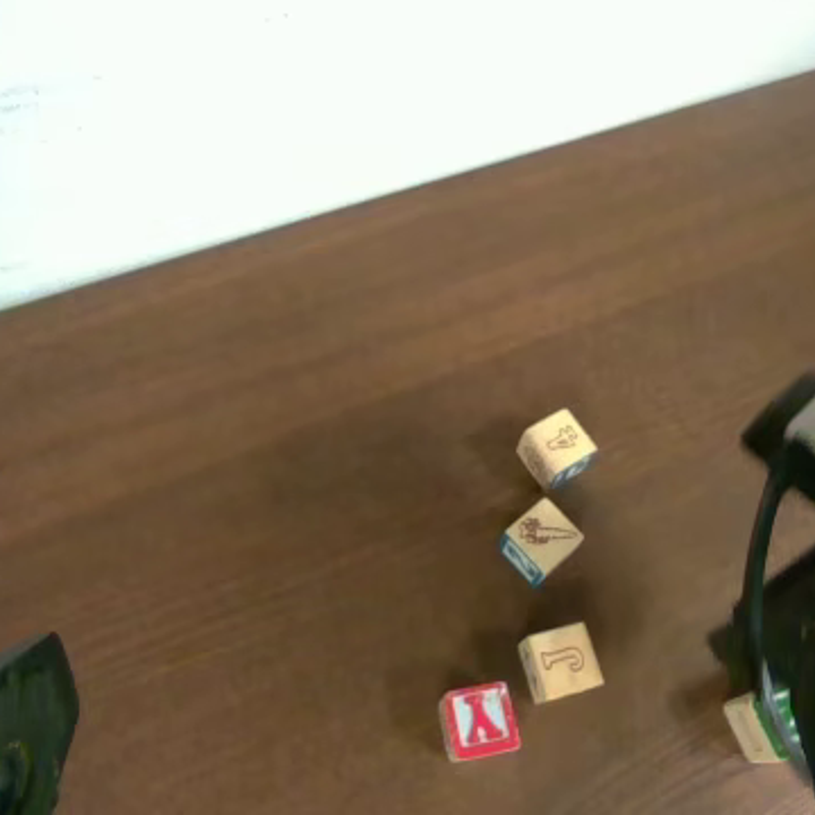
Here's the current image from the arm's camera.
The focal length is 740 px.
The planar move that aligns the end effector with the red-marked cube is 1.9 cm right and 20.7 cm down.
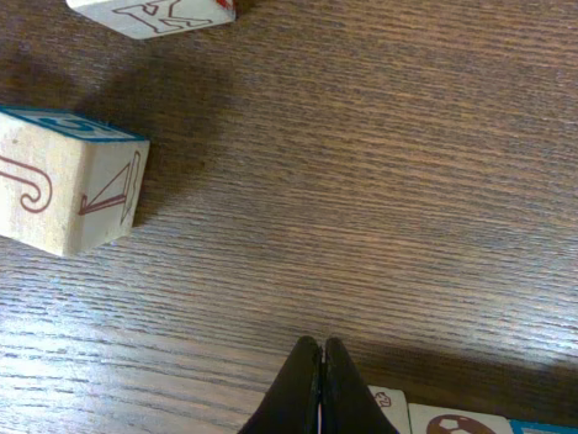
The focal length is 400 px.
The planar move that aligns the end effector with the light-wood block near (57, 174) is 6.2 cm left and 4.0 cm up.
